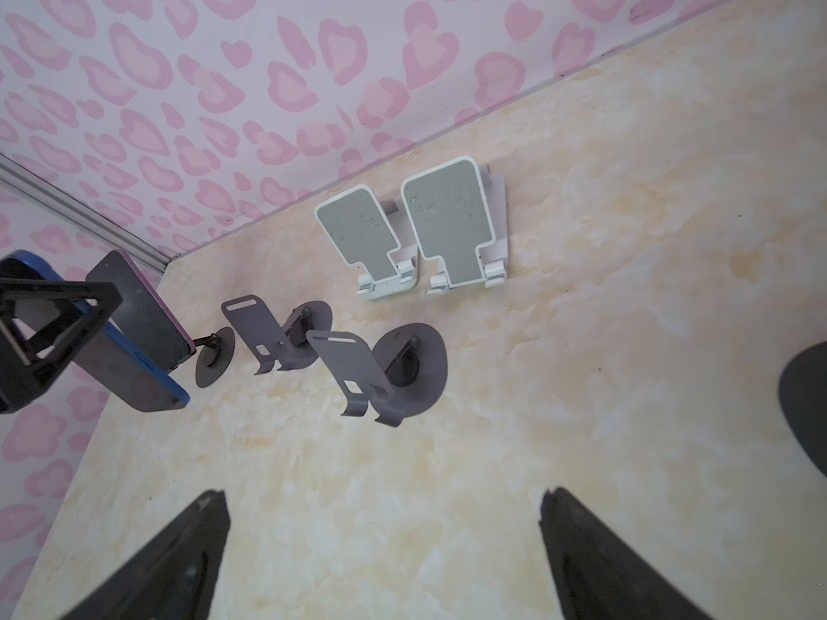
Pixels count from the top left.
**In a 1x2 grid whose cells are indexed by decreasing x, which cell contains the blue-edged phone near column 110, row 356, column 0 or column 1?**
column 1

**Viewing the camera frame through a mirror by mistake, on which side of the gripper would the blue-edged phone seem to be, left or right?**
right

